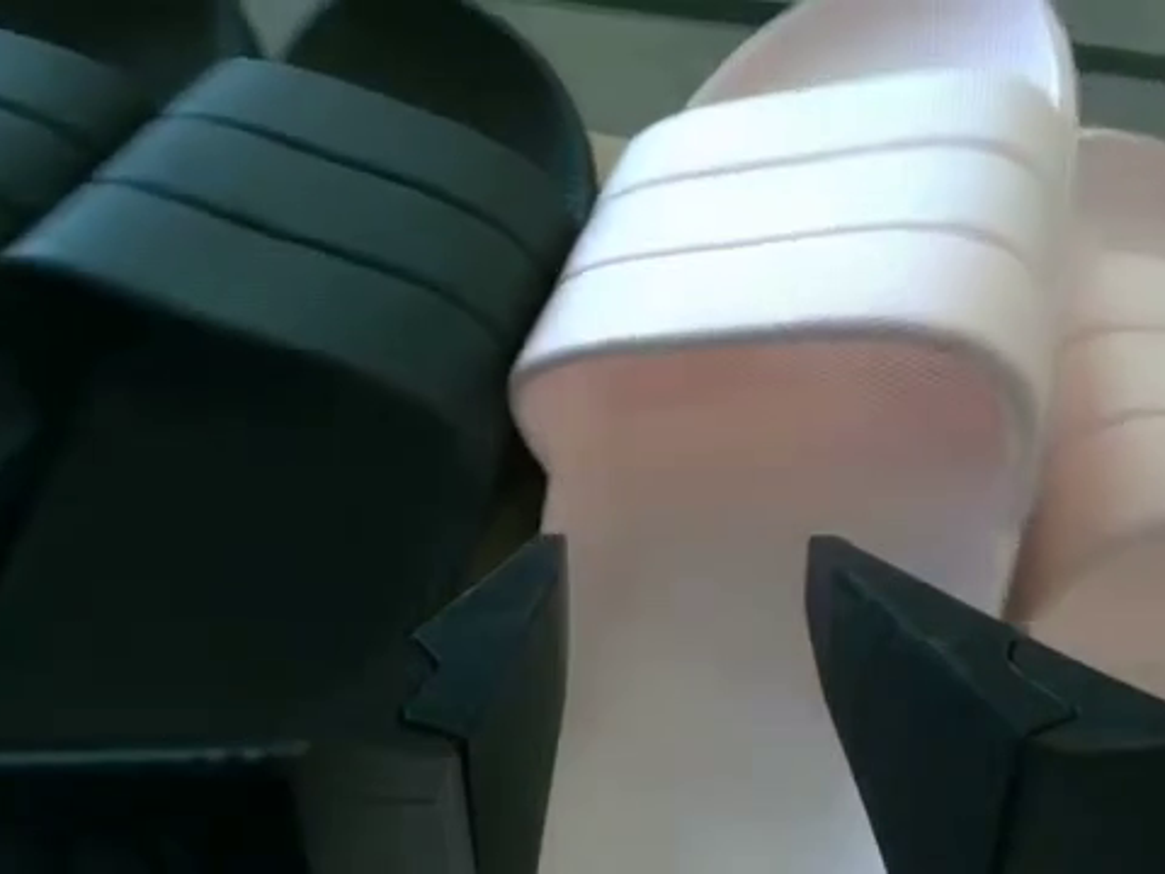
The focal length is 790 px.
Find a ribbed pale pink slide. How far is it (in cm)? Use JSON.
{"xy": [785, 384], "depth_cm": 12.8}
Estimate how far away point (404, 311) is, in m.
0.14
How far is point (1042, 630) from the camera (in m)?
0.15
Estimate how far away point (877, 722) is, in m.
0.08
